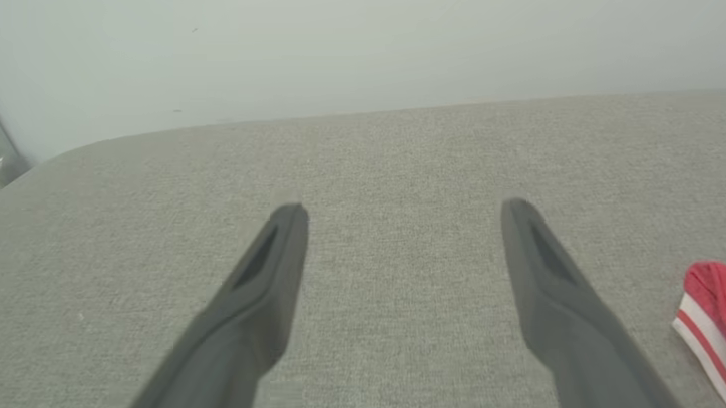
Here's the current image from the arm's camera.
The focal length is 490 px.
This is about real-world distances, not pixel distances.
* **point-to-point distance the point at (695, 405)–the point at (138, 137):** 50.4 centimetres.
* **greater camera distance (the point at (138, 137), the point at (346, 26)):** The point at (346, 26).
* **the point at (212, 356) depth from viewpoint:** 7.4 centimetres.
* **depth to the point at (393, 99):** 68.8 centimetres.
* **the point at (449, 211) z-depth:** 30.9 centimetres.
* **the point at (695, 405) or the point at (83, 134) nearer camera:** The point at (695, 405).
